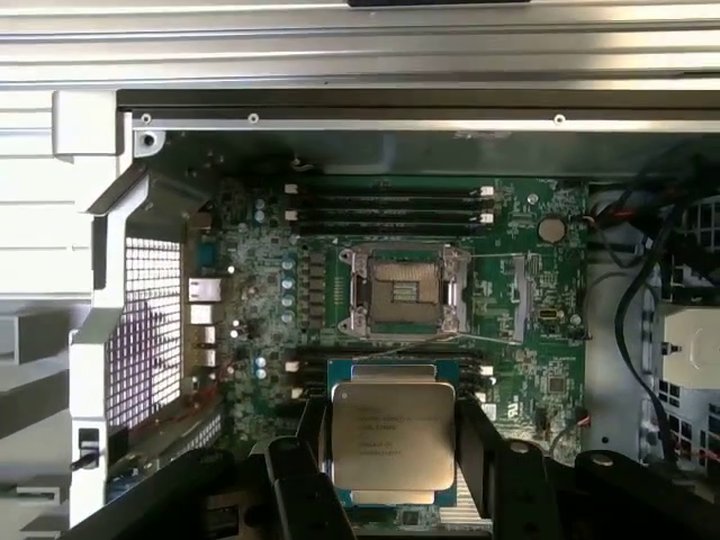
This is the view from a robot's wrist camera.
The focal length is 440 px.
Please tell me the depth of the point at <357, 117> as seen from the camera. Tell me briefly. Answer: The point at <357, 117> is at a depth of 20.1 centimeters.
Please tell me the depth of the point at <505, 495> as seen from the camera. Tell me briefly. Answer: The point at <505, 495> is at a depth of 8.5 centimeters.
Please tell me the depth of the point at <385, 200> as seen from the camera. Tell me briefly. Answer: The point at <385, 200> is at a depth of 35.1 centimeters.
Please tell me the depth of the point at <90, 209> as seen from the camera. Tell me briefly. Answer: The point at <90, 209> is at a depth of 21.1 centimeters.
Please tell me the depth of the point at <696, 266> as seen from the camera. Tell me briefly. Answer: The point at <696, 266> is at a depth of 29.9 centimeters.
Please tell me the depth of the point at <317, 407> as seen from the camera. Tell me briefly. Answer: The point at <317, 407> is at a depth of 14.1 centimeters.
